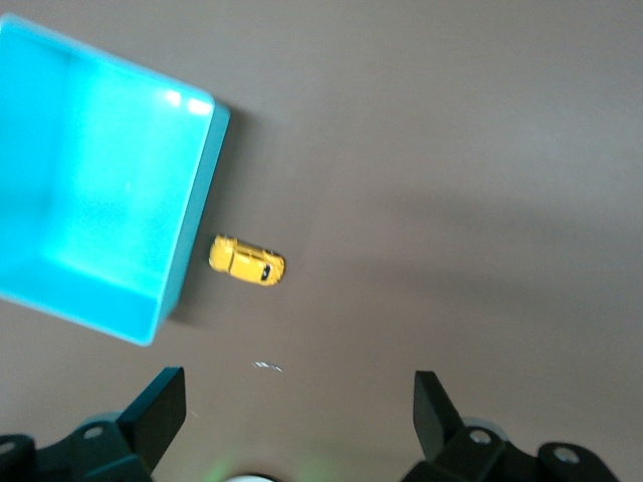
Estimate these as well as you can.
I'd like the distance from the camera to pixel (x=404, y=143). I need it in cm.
51.3 cm.

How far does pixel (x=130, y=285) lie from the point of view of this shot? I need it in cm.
58.8 cm.

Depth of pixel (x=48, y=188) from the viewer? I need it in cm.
54.9 cm.

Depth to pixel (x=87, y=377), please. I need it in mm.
634 mm.

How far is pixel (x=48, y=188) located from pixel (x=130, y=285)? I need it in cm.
17.7 cm.

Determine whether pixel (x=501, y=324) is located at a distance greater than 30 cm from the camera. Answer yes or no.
Yes.

